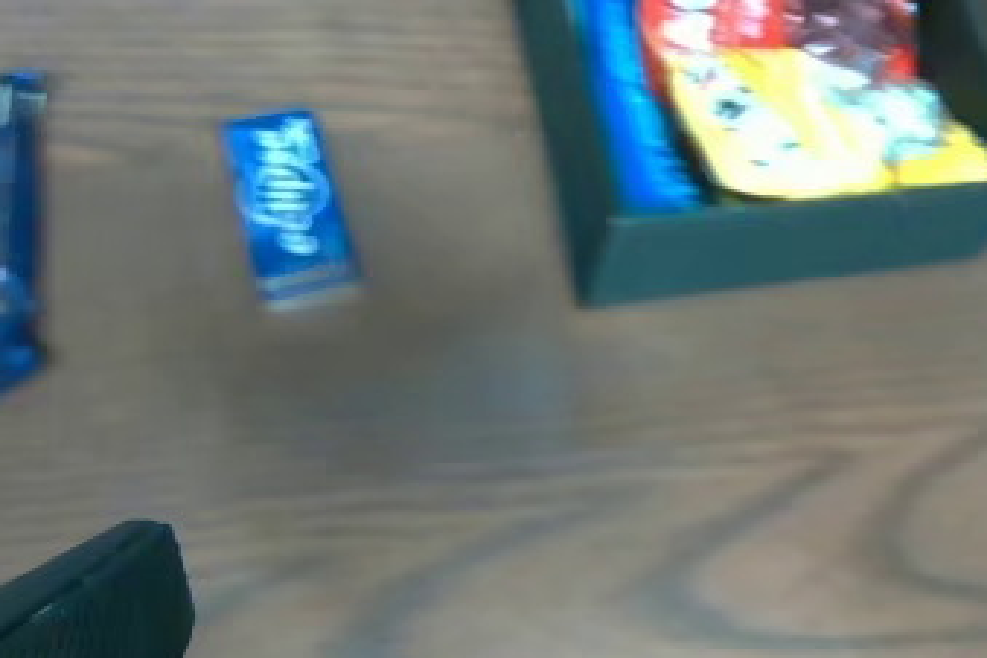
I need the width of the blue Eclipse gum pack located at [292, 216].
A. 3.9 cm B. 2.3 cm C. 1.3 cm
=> A. 3.9 cm
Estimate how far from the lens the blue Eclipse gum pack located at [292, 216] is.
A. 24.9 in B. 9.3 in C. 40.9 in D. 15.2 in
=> D. 15.2 in
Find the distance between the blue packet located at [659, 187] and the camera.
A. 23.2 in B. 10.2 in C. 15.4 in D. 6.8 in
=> C. 15.4 in
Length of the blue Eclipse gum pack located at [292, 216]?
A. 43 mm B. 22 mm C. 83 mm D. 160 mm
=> C. 83 mm
